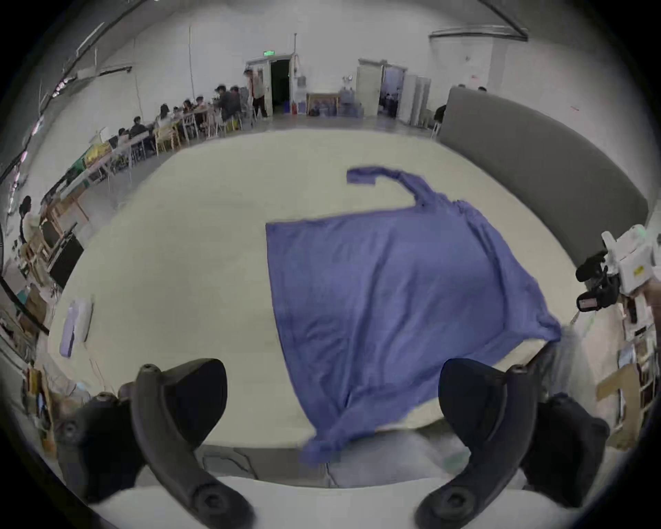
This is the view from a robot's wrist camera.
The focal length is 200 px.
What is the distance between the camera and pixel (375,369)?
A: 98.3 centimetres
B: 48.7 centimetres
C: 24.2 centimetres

C

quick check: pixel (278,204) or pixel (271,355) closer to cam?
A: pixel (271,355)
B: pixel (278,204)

A

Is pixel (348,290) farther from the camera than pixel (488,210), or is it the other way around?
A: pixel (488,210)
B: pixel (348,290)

A

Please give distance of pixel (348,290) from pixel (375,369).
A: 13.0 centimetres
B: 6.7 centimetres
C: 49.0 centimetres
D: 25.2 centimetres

A

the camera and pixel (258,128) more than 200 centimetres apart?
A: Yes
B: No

A

